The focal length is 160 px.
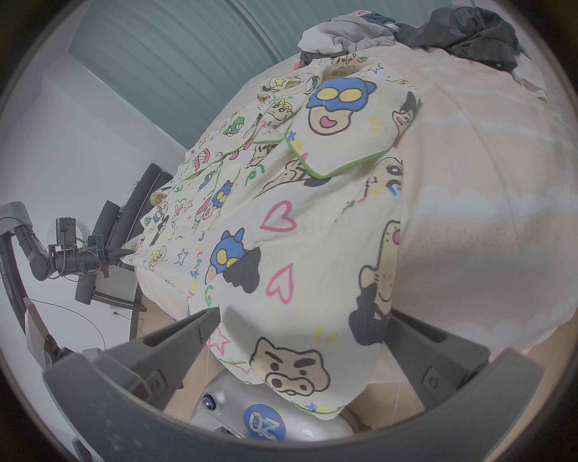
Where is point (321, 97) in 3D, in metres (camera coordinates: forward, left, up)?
(0.085, -0.023, 0.092)

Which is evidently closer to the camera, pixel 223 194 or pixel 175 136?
pixel 223 194

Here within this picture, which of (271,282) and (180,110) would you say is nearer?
(271,282)

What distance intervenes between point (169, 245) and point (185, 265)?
0.236ft

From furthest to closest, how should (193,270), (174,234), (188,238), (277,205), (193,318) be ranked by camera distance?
1. (174,234)
2. (188,238)
3. (193,270)
4. (277,205)
5. (193,318)

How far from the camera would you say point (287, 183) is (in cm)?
10.0

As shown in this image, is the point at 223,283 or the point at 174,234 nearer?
the point at 223,283

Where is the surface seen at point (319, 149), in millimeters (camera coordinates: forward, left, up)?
(88, -19, 51)

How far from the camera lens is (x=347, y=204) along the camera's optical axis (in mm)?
87

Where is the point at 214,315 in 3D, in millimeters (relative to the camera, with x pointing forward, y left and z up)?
(83, 46, -52)

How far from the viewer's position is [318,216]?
0.295 ft

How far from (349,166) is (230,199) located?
0.348ft

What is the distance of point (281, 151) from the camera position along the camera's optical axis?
10.9cm

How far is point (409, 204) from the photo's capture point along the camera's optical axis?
2.82 inches

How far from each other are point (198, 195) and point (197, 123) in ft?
6.705

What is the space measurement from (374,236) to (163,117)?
2.393 m

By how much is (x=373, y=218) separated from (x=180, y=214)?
0.252 meters

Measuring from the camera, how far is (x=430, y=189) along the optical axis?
68mm

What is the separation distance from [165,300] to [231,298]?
0.173m

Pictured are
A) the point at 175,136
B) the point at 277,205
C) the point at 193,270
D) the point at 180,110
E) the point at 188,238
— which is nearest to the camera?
the point at 277,205

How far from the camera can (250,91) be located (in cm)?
49.8

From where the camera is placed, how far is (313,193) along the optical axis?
0.090 m

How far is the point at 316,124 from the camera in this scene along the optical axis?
0.292 ft
